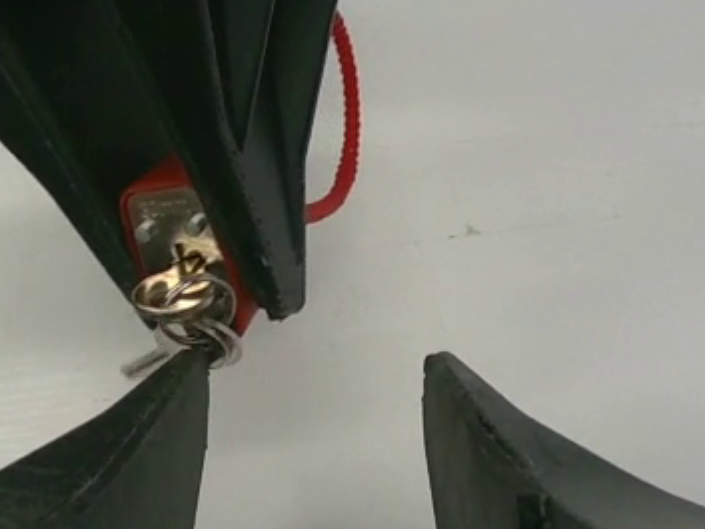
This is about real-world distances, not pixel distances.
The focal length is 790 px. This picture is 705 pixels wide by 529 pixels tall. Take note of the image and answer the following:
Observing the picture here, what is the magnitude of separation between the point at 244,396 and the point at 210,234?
0.153 metres

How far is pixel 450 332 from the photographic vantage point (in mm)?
316

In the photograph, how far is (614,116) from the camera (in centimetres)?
39.5

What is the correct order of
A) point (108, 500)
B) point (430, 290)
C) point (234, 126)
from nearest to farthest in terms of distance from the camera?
point (108, 500)
point (234, 126)
point (430, 290)

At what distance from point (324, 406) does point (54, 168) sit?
17.5cm

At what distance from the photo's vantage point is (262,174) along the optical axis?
0.462ft

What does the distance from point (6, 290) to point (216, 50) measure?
185mm

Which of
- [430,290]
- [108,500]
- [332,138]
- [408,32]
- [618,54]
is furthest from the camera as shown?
[618,54]

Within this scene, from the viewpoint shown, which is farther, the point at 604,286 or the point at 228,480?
the point at 604,286

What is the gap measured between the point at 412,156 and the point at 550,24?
12.5 centimetres

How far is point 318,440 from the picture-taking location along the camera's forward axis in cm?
28.2

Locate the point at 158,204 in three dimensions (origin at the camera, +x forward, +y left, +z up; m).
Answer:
(0.139, 0.035, 0.011)

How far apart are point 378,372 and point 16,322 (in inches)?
5.28

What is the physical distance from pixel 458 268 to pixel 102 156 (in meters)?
0.212

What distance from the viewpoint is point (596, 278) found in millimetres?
347

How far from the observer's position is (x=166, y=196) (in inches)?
5.44

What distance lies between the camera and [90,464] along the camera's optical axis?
0.088m

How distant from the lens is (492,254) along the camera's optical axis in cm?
33.9

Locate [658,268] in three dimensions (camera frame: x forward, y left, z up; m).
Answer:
(0.358, -0.138, -0.002)

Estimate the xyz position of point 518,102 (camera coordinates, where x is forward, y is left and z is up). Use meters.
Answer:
(0.383, -0.080, 0.078)

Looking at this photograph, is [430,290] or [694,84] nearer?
[430,290]

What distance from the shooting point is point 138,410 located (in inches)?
4.25

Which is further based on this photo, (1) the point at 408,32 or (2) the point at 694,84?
(2) the point at 694,84
